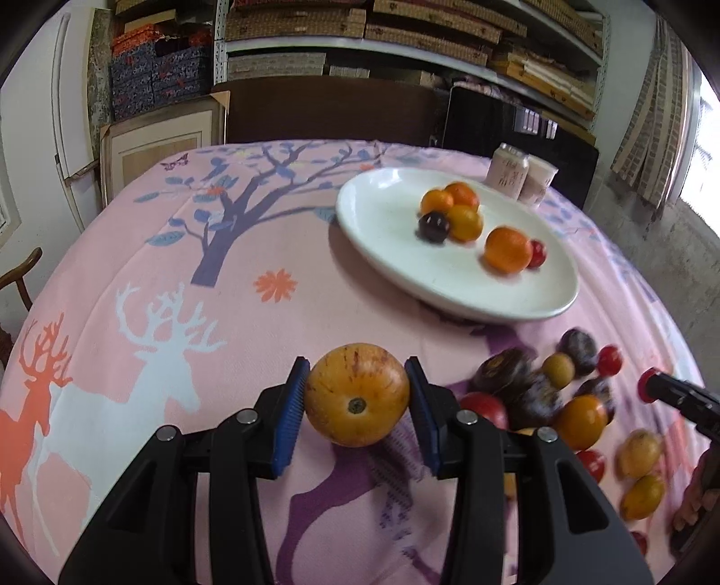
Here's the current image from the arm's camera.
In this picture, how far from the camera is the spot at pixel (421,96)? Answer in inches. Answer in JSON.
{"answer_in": 34.4}

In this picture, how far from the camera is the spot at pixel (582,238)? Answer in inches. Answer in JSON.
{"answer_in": 13.3}

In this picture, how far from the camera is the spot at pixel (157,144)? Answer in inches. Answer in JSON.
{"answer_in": 30.4}

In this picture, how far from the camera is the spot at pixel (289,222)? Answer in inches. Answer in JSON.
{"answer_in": 10.3}

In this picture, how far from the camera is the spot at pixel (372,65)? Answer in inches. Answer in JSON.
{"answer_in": 33.9}

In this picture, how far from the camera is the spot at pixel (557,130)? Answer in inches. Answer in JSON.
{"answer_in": 34.0}

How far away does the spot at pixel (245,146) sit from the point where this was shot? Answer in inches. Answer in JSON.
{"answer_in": 17.2}

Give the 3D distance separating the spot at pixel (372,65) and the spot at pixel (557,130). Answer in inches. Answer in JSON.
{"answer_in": 35.5}

